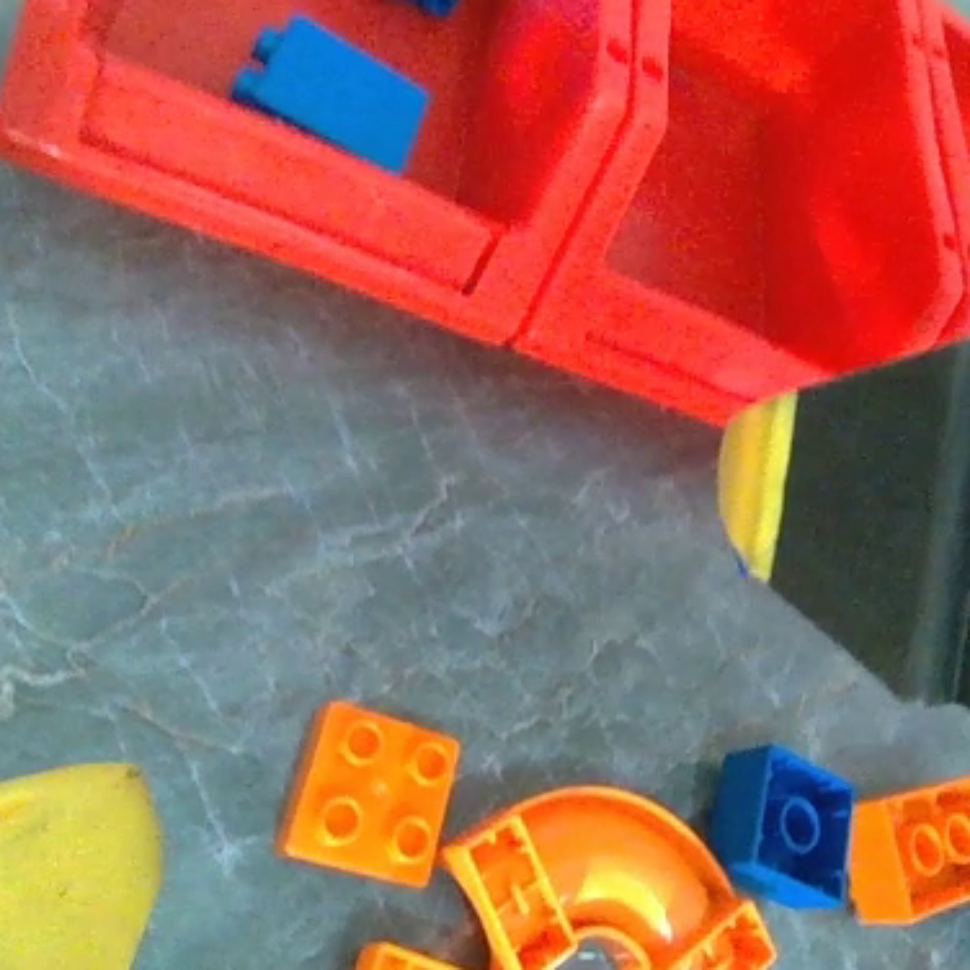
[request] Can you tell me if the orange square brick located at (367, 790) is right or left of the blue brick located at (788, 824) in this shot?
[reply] Left
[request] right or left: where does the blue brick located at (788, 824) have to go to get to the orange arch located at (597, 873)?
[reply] Left
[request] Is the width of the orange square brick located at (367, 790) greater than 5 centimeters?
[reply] No
